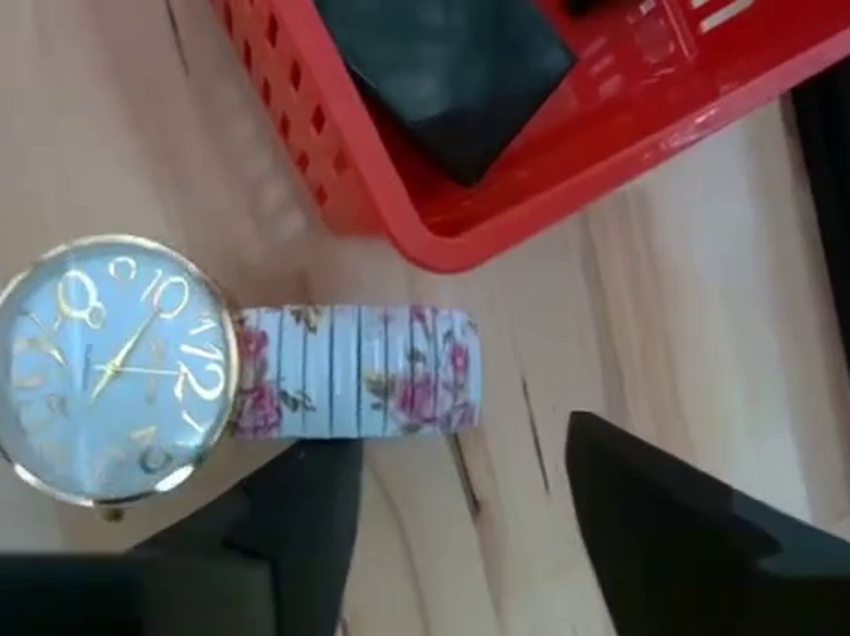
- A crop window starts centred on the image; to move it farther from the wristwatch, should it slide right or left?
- Right
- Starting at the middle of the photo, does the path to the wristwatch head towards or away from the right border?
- Away from
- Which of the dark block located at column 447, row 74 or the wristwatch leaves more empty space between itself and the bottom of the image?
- The dark block
